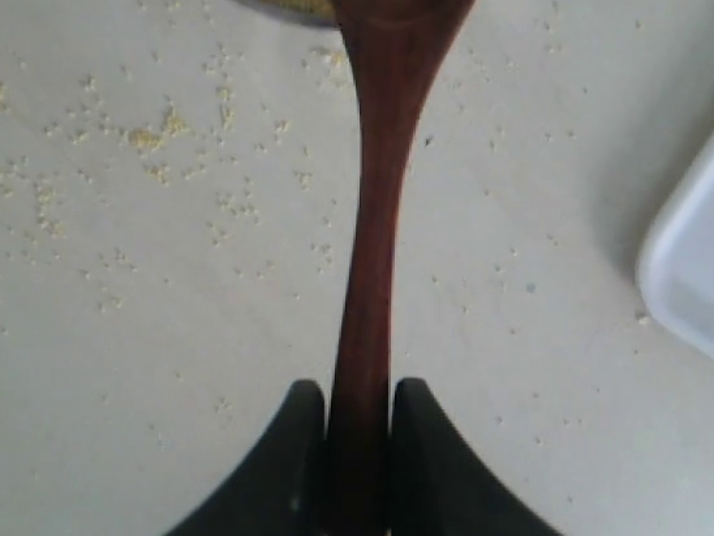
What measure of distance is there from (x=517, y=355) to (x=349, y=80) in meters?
0.137

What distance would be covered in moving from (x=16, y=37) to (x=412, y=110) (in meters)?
0.180

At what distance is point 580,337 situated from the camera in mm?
281

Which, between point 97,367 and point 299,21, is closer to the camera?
point 299,21

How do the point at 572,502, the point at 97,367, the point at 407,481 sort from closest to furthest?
the point at 407,481
the point at 97,367
the point at 572,502

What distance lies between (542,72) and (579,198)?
53 millimetres

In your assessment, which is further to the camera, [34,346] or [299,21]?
[34,346]

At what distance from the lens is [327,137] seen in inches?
9.76

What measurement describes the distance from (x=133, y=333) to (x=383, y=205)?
0.183 m

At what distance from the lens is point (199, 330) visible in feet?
0.871

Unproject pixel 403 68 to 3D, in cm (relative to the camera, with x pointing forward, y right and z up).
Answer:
(11.9, 0.9, 3.7)

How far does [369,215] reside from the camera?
112 millimetres

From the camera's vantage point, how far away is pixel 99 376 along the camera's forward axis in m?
0.267

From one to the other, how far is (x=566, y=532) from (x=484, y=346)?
0.105 m

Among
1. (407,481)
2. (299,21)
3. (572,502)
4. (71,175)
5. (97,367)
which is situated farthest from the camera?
(572,502)

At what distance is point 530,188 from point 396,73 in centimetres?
15.6

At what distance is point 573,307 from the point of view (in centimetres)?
27.7

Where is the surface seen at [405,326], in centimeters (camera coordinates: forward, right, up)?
(27.2, 2.1, -2.5)

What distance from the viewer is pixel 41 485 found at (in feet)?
0.914

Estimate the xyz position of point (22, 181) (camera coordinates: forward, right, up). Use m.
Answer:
(0.244, -0.126, 0.032)

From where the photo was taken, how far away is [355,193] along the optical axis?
0.255 metres

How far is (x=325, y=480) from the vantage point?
10.2cm
